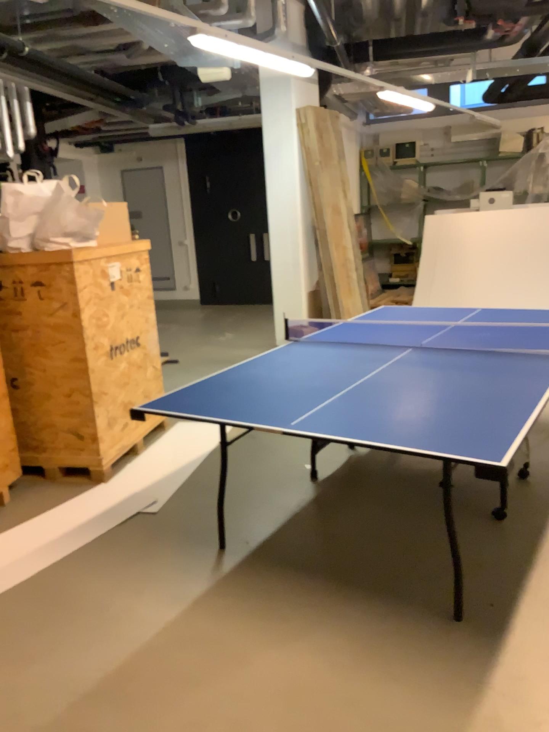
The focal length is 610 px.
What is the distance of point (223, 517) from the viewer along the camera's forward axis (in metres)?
3.11

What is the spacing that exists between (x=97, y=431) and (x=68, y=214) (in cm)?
127

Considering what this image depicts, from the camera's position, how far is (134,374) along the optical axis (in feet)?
13.4

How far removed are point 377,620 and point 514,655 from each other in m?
0.48

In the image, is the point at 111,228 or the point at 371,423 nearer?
the point at 371,423

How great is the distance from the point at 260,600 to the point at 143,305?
235 centimetres

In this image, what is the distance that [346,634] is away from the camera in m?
2.22

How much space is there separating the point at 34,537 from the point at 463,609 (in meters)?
2.03

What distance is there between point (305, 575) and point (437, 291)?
305 centimetres

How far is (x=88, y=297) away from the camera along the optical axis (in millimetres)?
3545

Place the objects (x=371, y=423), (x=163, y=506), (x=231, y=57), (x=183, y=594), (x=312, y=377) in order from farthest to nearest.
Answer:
(x=231, y=57), (x=163, y=506), (x=312, y=377), (x=183, y=594), (x=371, y=423)

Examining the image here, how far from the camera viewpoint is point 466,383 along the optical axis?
101 inches

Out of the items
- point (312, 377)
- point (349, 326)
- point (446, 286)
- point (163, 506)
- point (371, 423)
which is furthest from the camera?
point (446, 286)

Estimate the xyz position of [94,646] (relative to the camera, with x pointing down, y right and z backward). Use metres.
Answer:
(1.05, -0.65, -2.24)

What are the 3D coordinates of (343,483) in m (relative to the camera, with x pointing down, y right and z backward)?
(0.71, 0.39, -3.45)

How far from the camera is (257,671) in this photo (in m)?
2.07

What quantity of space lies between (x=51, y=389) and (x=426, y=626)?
8.04ft

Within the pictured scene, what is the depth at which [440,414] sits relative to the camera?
222 centimetres

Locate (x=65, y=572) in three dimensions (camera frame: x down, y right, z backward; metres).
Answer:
(0.96, -0.93, -2.74)

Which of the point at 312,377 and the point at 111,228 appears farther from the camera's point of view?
the point at 111,228

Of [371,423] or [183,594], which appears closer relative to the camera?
[371,423]

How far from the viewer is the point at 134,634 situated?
229cm

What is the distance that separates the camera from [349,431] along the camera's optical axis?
6.91ft
